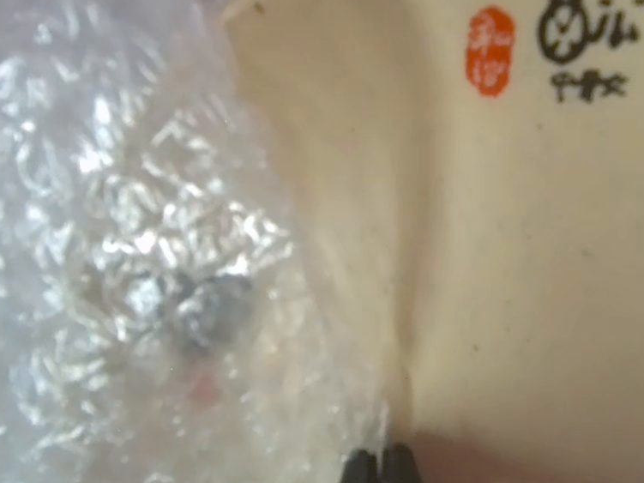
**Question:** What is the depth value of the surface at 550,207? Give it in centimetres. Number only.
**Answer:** 8.5

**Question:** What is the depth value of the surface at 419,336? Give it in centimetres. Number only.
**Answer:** 9.7

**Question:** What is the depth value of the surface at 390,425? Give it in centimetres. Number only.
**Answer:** 10.2

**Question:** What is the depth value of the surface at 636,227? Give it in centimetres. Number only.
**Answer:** 8.1

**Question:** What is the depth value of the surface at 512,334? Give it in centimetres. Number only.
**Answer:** 9.1

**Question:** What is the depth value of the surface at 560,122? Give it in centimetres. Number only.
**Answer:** 8.1

